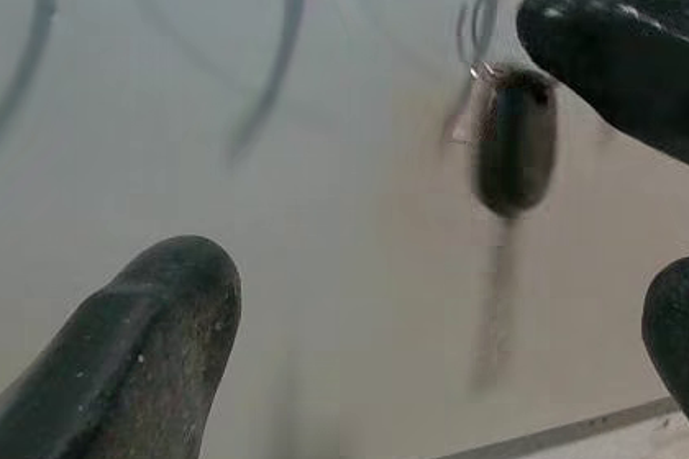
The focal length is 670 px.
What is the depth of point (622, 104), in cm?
12.3
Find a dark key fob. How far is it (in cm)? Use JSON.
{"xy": [517, 125], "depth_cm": 15.3}
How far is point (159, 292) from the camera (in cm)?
7.6
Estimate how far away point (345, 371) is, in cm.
21.5
